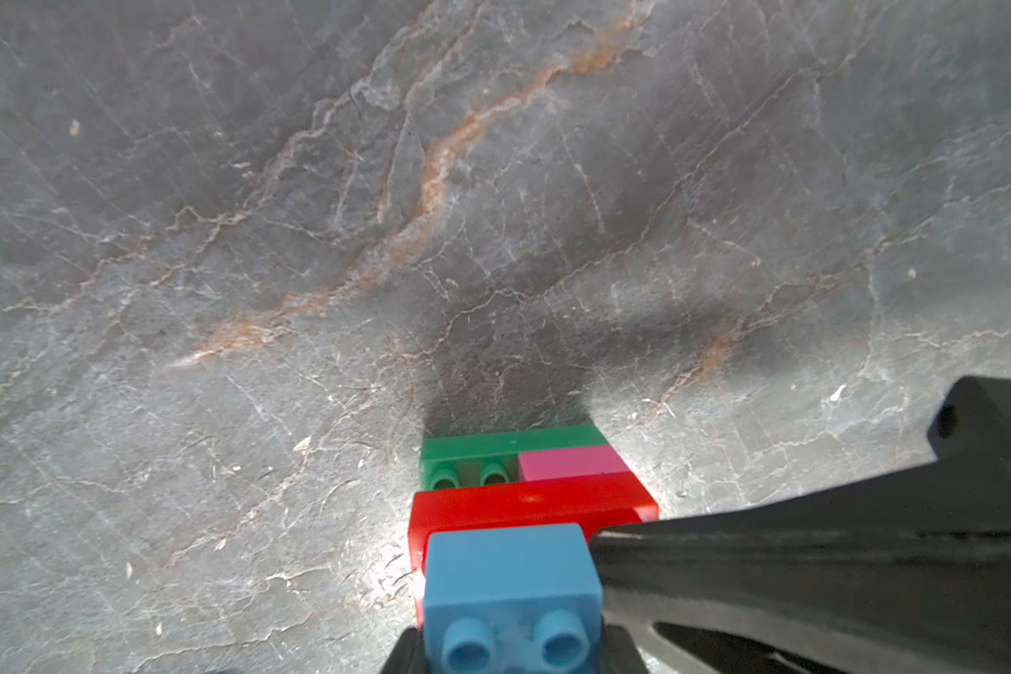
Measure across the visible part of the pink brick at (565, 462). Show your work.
Actual size ≈ 3.1 cm
Opposite edges: (519, 467), (620, 458)
Size in the image = √((620 - 519)² + (467 - 458)²) = 101 px
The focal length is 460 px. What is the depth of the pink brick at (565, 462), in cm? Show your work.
Distance = focal length · actual size / size in the image = 460 · 3.1 / 101 = 14.1 cm
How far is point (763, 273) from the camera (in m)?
0.17
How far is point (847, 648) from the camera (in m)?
0.08
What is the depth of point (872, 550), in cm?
8.0
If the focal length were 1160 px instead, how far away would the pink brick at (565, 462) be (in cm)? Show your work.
Distance = focal length · actual size / size in the image = 1160 · 3.1 / 101 = 35.6 cm
